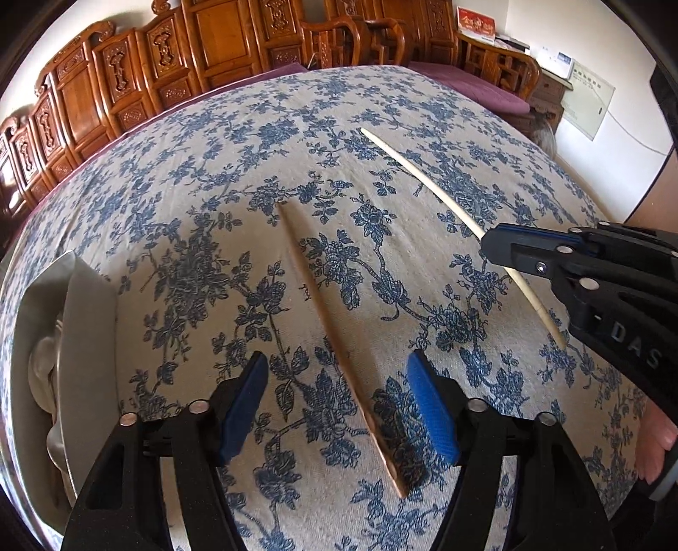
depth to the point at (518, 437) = 6.0 cm.
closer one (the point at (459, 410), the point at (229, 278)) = The point at (459, 410).
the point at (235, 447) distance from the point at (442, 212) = 19.7 cm.
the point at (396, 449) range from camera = 11.0 cm.
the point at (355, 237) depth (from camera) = 17.4 cm.
